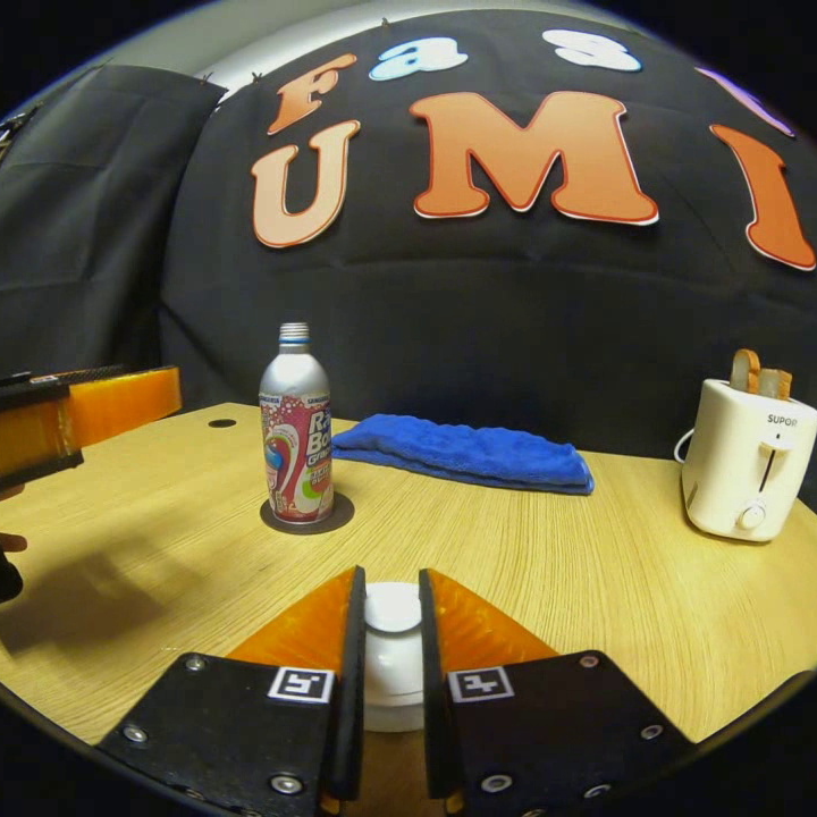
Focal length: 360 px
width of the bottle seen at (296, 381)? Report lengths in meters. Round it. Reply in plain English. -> The width of the bottle seen at (296, 381) is 0.06 m.
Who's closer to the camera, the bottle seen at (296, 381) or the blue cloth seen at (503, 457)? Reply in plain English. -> Of the bottle seen at (296, 381) and the blue cloth seen at (503, 457), the one in front from the camera's view is the bottle.
